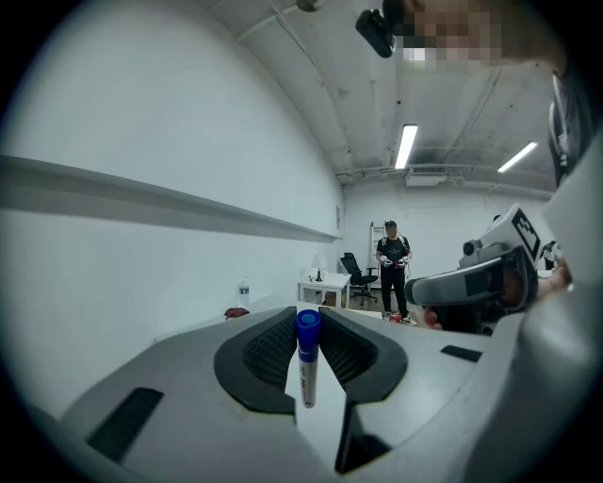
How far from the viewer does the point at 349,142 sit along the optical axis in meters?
2.420

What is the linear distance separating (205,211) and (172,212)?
19.8 centimetres

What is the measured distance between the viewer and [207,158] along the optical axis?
586 mm

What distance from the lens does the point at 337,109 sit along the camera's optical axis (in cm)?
168.4

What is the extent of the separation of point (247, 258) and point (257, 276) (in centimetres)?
21.0

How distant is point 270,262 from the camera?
1.336 m

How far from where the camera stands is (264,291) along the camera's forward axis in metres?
1.235

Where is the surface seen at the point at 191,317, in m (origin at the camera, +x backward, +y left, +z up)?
(-0.636, 0.644, -0.449)

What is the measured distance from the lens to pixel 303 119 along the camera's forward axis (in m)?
1.714

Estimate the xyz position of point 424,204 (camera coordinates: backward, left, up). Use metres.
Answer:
(-3.178, -3.358, 0.990)

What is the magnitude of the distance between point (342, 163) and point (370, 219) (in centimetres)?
176.9

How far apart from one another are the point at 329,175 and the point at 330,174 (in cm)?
12.1

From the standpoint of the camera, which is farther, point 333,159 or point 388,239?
point 333,159

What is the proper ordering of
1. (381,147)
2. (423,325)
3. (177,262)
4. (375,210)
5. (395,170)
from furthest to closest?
(375,210), (395,170), (381,147), (423,325), (177,262)

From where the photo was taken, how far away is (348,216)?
4097 mm

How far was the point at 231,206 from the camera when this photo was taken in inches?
30.00

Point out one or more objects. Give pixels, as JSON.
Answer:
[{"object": "white marker", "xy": [308, 363]}]

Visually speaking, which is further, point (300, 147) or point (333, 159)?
point (333, 159)
